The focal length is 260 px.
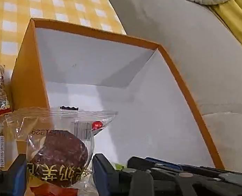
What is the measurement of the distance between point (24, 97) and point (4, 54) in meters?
0.143

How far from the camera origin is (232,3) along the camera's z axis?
113.2cm

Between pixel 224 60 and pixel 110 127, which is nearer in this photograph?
pixel 110 127

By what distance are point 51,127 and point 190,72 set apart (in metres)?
0.632

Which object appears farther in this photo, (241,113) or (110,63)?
(241,113)

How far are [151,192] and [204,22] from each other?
1.013 meters

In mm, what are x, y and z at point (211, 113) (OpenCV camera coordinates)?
(239, 39, 647)

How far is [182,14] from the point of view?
923mm

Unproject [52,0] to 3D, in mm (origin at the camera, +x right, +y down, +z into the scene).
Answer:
(-147, -224, 544)

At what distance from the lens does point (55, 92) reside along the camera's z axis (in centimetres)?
38.0

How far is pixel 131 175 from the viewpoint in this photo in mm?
104

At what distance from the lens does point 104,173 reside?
0.110 metres

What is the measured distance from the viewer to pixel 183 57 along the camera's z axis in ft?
2.446

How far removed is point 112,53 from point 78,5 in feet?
0.865

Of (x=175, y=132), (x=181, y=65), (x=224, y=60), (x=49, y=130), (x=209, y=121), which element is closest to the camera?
(x=49, y=130)

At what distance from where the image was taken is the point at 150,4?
2.897ft

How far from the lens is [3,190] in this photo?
8.7 cm

